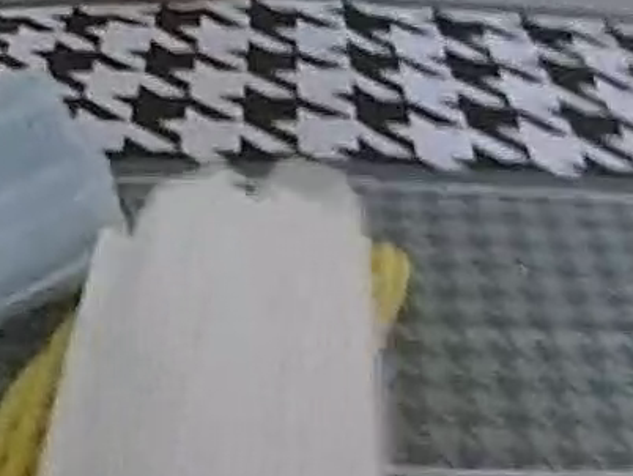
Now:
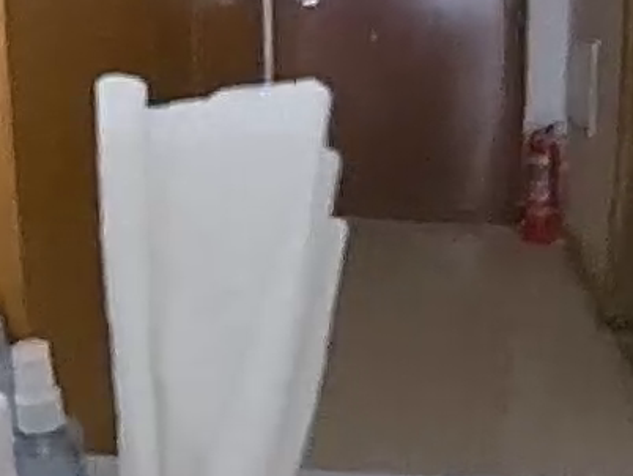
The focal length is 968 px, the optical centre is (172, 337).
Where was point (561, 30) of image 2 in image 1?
out of view
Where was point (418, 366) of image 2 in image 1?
out of view
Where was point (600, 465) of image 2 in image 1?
hidden
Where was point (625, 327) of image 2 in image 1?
out of view
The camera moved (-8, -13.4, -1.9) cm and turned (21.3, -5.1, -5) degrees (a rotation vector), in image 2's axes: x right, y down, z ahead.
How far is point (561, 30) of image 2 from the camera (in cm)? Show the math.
In image 1: out of view, so can't triangulate
Estimated depth ≈ 342.7 cm
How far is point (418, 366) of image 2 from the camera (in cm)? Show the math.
In image 1: out of view, so can't triangulate
Estimated depth ≈ 252.5 cm
